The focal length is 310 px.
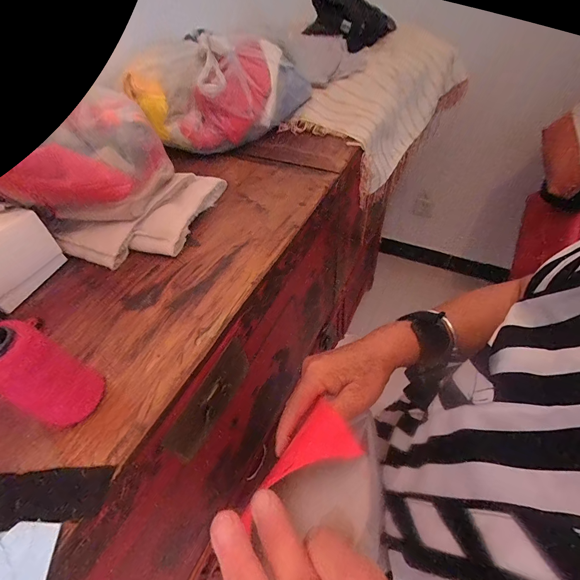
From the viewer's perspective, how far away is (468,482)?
0.627 ft

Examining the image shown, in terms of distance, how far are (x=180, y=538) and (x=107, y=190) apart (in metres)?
0.462

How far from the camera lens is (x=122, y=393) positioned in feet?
0.957

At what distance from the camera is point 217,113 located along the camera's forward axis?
0.520 metres

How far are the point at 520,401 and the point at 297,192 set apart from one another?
379 mm

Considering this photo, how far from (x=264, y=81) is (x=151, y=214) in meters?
0.325

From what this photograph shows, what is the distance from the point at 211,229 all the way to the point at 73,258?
185 millimetres

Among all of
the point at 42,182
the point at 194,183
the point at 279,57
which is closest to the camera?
the point at 42,182

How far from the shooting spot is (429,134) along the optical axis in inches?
32.50

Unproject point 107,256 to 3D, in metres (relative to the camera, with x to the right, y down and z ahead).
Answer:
(-0.230, -0.042, 0.388)

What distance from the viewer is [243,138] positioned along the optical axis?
1.814 ft

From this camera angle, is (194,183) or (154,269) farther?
(194,183)

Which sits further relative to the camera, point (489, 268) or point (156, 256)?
point (489, 268)

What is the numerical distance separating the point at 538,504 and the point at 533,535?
1.5 centimetres

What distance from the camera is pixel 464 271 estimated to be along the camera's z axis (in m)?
1.730

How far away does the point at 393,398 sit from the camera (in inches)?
19.06

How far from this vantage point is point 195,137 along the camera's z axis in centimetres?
53.1

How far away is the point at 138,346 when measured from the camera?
0.323 meters

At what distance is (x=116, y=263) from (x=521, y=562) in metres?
0.443

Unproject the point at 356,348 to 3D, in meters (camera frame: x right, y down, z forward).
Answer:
(0.065, 0.058, 0.302)

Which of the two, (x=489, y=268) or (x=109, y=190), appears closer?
(x=109, y=190)

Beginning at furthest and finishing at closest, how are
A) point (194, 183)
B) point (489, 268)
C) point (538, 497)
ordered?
point (489, 268) > point (194, 183) > point (538, 497)

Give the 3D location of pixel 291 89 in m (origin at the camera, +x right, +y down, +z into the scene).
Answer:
(0.003, -0.384, 0.591)
